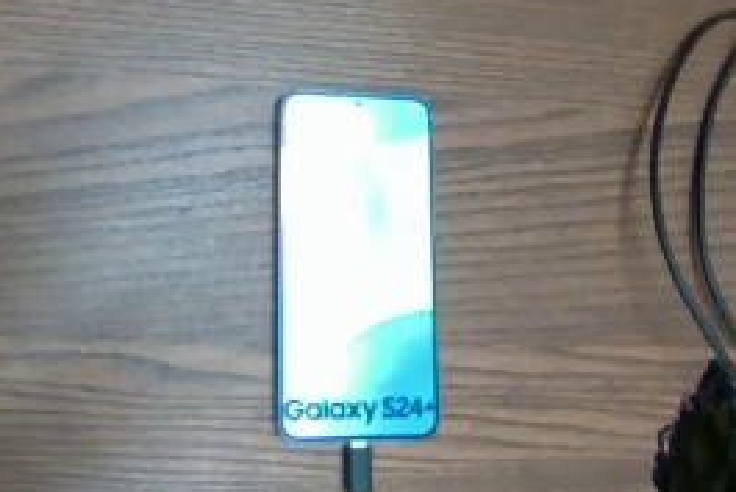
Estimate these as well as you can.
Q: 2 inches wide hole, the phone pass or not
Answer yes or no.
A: no
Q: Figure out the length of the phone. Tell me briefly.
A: 6.1 inches.
